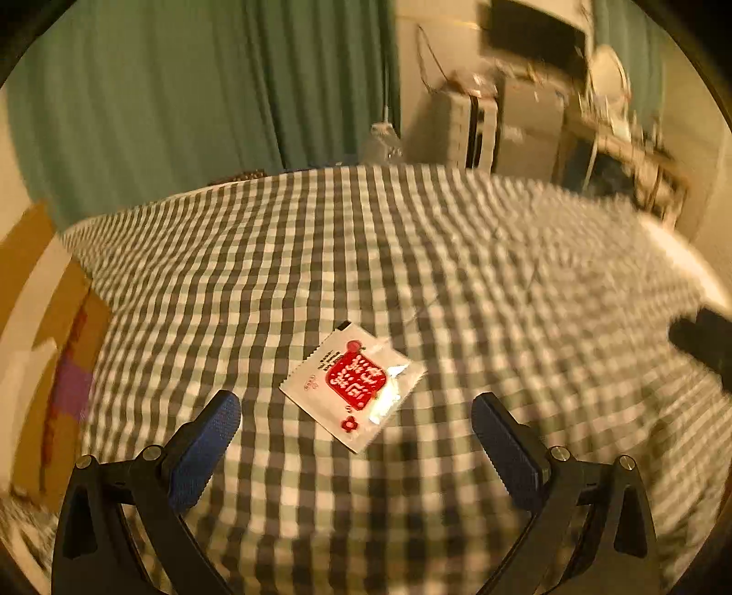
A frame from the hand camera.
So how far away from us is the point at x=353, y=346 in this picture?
About 0.173 meters.
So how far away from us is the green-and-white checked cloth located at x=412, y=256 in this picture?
About 0.217 meters.
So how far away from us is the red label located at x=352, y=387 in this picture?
About 0.156 meters.
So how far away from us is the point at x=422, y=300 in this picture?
About 0.191 meters.
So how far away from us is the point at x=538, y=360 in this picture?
About 0.151 meters.
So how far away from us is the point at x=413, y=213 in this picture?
About 0.255 meters.
